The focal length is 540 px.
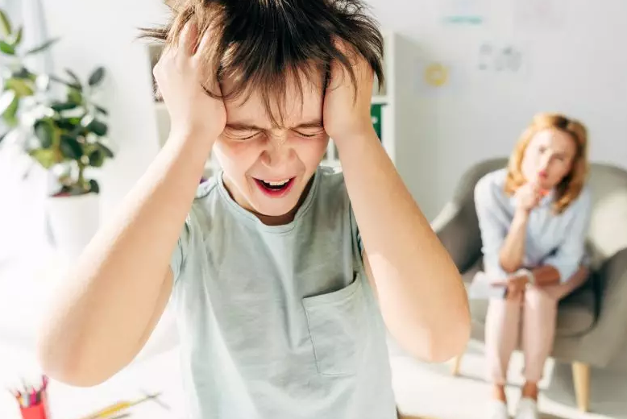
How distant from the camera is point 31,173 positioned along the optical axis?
119 inches

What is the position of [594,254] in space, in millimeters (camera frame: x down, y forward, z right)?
(173, 2027, 1086)

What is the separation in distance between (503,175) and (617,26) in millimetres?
1342

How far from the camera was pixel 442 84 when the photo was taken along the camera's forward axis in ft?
9.11

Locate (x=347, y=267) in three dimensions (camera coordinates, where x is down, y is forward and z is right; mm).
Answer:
(75, 702, 45)

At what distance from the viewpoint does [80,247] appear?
2.76 meters

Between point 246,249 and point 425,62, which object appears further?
point 425,62

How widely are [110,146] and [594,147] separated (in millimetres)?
2651

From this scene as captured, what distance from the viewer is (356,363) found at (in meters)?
0.72

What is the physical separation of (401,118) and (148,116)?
138 centimetres

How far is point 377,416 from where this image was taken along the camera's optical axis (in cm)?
76

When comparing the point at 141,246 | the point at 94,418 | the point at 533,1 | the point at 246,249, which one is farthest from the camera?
the point at 533,1

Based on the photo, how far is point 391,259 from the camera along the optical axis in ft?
1.84

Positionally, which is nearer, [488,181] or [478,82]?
[488,181]

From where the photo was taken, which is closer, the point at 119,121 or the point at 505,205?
the point at 505,205

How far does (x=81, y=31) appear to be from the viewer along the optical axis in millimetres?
2899

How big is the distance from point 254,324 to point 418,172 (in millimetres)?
2364

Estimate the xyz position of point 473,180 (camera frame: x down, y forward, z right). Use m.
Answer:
(-0.12, 2.20, 0.67)

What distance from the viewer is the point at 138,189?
1.81ft

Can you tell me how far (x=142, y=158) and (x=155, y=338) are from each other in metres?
1.18

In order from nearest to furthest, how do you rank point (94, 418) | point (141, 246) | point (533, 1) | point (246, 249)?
point (141, 246)
point (246, 249)
point (94, 418)
point (533, 1)

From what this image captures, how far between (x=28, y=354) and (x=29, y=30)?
65.4 inches

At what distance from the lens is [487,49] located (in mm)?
2700
